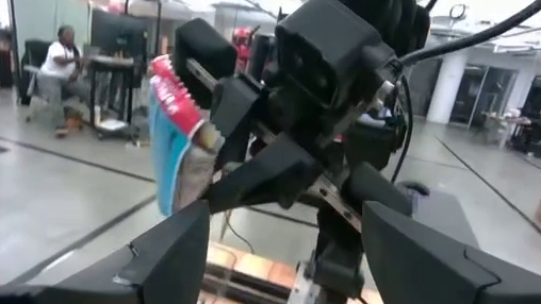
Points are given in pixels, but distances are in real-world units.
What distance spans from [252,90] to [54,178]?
3.480 m

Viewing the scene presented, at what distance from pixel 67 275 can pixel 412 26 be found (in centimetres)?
222.9

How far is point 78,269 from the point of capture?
6.503 ft

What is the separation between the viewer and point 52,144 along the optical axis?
3876mm

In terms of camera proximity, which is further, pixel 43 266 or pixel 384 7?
pixel 43 266

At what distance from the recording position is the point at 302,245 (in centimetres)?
267.4

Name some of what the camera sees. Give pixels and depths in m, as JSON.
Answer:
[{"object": "blue-and-red wrapper", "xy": [169, 142], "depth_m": 0.118}]

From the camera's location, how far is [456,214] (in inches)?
47.36

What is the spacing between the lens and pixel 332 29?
0.600 ft

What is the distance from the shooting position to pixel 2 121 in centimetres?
428.8

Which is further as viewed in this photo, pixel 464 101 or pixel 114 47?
pixel 464 101

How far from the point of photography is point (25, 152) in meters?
3.506

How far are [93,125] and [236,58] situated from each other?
4790 mm

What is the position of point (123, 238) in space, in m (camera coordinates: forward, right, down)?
(2.369, -1.040, 0.611)

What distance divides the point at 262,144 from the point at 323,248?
1.503 feet

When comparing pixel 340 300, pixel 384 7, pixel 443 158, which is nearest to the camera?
pixel 384 7

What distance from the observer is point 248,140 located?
0.780 ft

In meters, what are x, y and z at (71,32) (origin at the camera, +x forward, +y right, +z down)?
(4.270, -2.537, -1.530)
